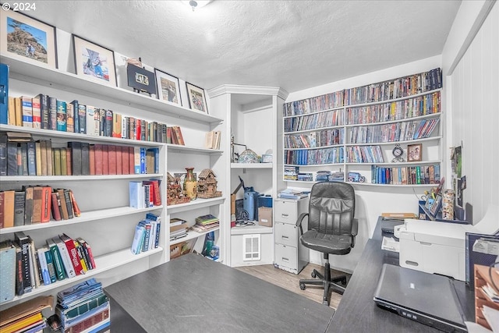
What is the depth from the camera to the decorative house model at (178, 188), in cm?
241.0
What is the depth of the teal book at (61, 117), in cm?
160.6
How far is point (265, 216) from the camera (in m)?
3.033
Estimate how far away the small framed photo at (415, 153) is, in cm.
229.5
